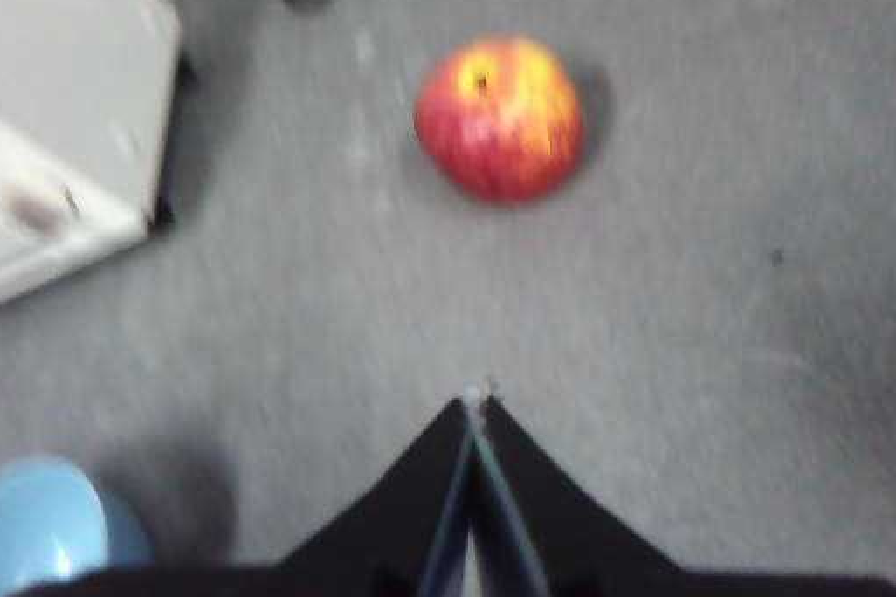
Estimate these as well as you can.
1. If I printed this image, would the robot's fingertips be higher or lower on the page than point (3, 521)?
higher
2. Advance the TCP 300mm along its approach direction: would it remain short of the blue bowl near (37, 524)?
nope
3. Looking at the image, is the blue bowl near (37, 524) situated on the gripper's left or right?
left
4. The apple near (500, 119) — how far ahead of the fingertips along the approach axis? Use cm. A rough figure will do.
24
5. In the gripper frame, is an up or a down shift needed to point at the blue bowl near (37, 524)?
down
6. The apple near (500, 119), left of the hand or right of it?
right
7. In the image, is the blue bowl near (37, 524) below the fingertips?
yep
